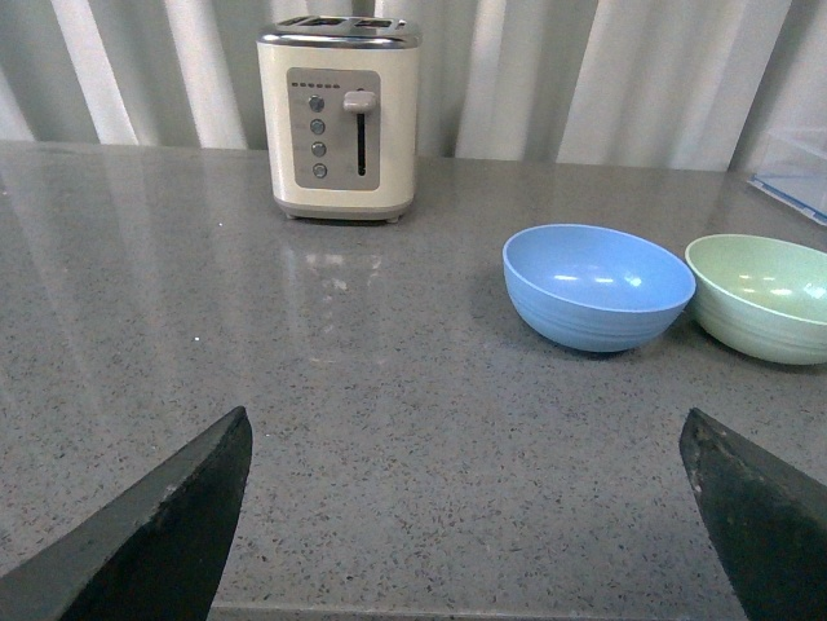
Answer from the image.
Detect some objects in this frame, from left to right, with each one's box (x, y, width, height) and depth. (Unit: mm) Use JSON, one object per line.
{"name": "white curtain", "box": [0, 0, 827, 169], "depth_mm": 735}
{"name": "cream toaster", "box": [257, 16, 163, 205], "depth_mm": 472}
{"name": "blue bowl", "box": [503, 224, 192, 128], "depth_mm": 429}
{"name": "light green bowl", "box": [685, 234, 142, 131], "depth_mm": 424}
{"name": "clear plastic container", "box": [751, 128, 76, 97], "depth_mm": 670}

